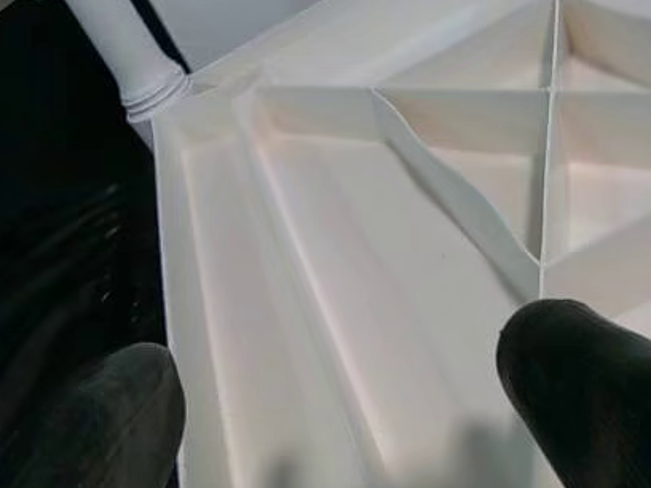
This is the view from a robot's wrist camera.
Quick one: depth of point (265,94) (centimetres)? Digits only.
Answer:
34.3
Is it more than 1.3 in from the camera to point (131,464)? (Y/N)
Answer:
Y
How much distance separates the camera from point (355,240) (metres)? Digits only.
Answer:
0.250
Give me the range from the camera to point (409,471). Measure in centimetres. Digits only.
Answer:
16.6
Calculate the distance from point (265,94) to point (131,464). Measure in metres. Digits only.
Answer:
0.285
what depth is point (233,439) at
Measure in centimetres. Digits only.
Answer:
19.2
